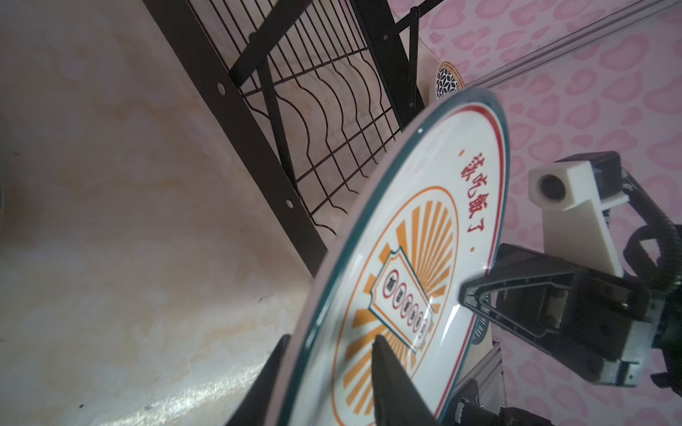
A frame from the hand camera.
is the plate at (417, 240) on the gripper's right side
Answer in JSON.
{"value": true}
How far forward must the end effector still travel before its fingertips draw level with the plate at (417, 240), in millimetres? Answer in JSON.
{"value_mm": 37}
